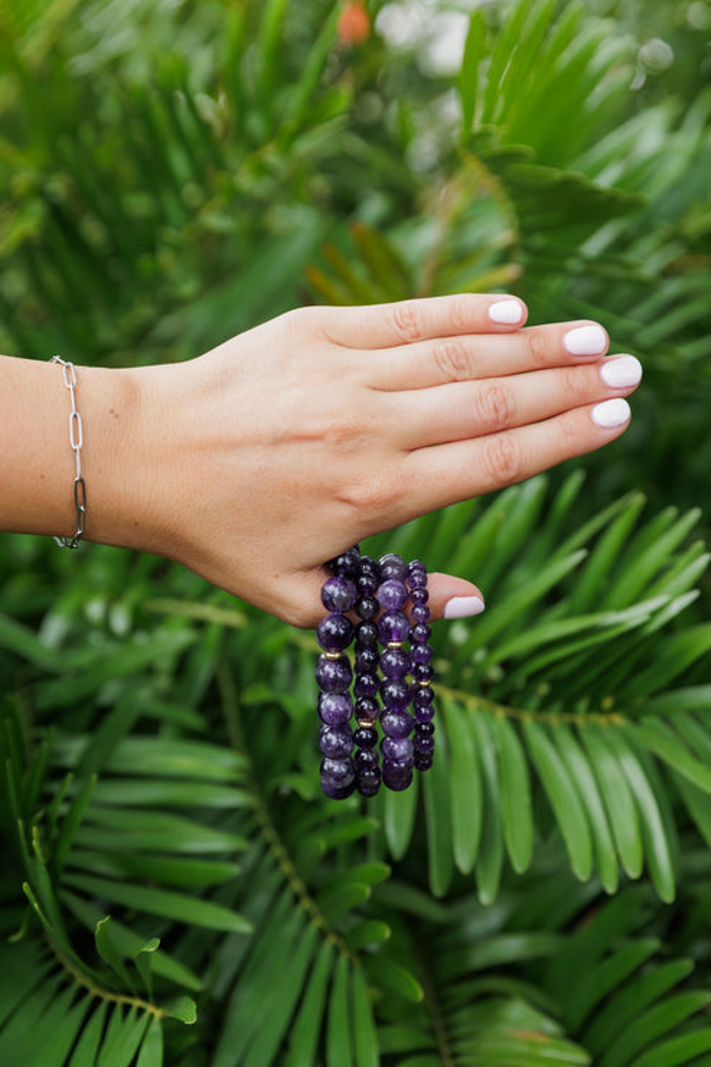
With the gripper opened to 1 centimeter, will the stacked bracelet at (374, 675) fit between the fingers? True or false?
false

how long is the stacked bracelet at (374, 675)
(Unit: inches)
about 2.9 inches

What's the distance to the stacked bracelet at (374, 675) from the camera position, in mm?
about 341 millimeters

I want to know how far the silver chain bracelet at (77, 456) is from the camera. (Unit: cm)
about 32.7 centimeters

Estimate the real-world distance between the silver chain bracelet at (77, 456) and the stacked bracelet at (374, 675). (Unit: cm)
about 11.3 centimeters

